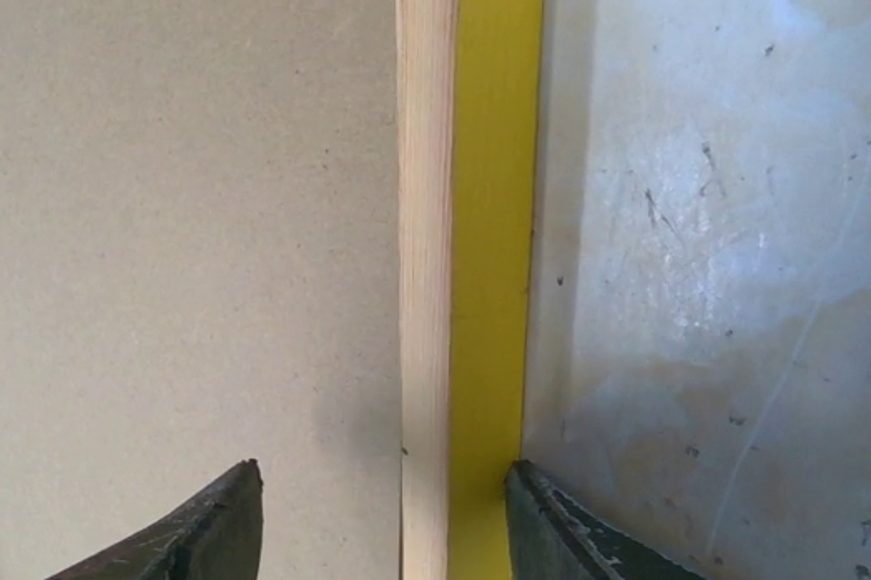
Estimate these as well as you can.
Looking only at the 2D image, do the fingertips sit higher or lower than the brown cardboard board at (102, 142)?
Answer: Lower.
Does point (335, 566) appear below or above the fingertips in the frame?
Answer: Below.
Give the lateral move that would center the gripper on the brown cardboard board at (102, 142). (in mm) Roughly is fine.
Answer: 81 to the left
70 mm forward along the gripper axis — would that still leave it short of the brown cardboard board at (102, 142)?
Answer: Yes.
